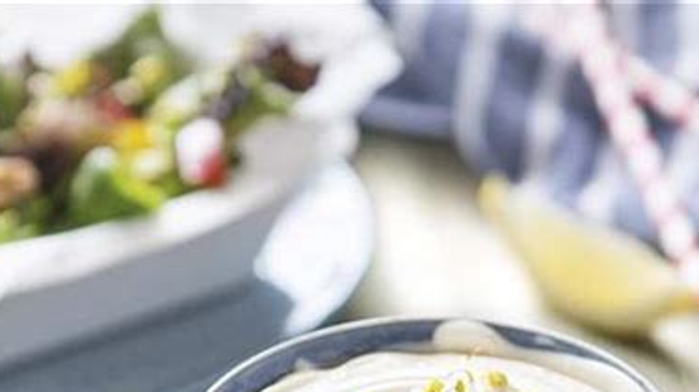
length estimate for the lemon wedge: 75 millimeters
